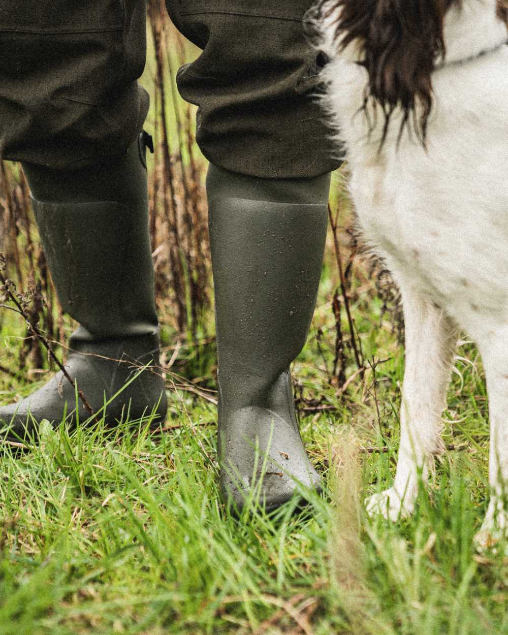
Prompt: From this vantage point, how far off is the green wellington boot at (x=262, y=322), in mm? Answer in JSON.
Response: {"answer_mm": 1302}

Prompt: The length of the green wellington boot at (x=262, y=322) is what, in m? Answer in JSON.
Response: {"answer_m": 0.380}

